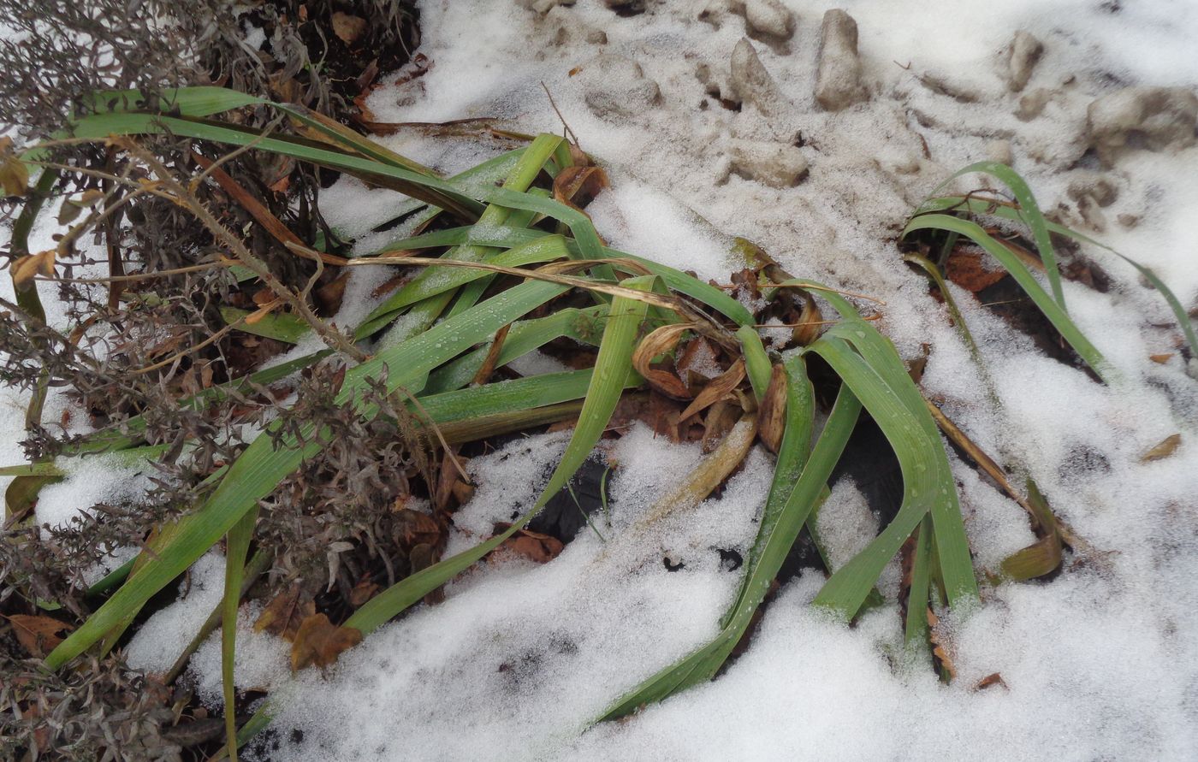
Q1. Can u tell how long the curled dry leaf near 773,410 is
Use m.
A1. 0.052

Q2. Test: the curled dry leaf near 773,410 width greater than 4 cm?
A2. no

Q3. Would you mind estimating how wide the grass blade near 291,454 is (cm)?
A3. 2.2

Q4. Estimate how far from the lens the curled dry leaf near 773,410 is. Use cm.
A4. 52.3

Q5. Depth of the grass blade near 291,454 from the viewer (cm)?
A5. 45.8

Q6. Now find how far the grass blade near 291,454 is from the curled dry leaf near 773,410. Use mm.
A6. 273

